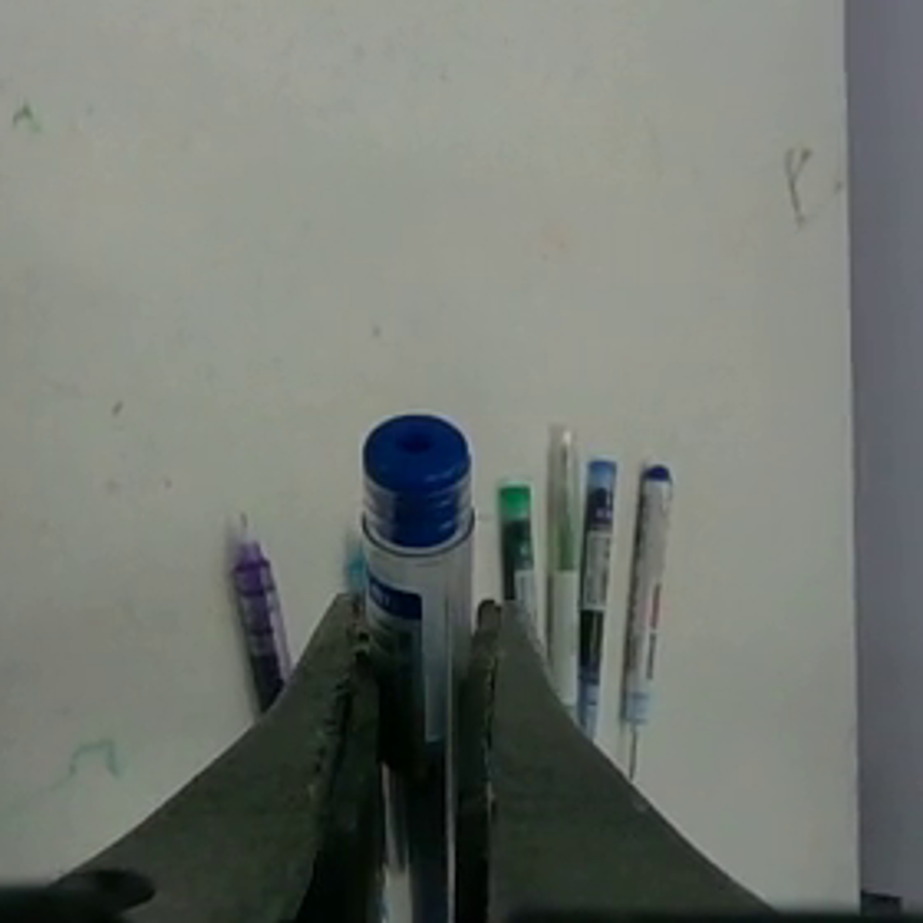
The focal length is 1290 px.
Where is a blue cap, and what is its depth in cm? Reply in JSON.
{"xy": [416, 456], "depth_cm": 11.0}
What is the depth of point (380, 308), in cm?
39.4
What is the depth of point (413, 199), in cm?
40.8
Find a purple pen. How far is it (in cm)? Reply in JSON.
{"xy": [248, 568], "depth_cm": 33.9}
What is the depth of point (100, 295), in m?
0.303
